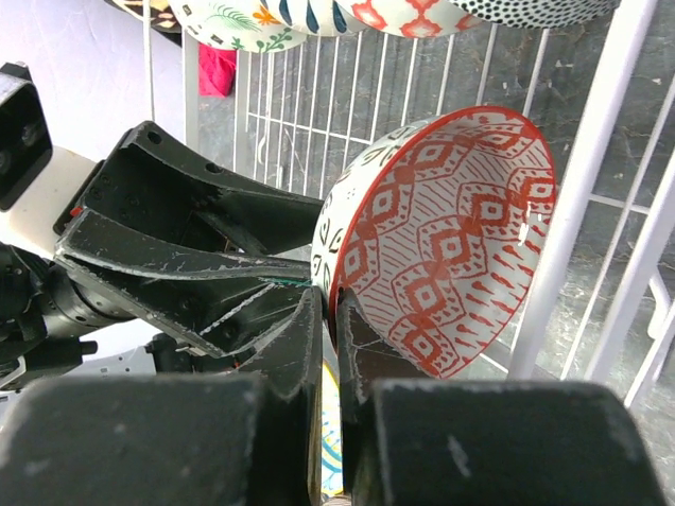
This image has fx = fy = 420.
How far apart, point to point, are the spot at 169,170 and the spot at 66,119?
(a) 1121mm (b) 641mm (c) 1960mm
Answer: (b) 641mm
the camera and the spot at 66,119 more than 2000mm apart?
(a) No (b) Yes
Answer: (a) No
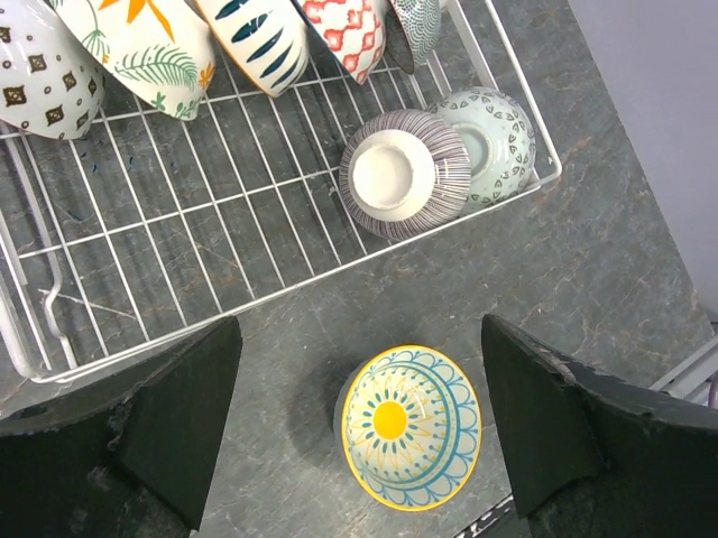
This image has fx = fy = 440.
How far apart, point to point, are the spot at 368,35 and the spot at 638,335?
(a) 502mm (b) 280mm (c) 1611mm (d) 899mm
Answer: (a) 502mm
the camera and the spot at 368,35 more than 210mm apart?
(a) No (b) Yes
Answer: (b) Yes
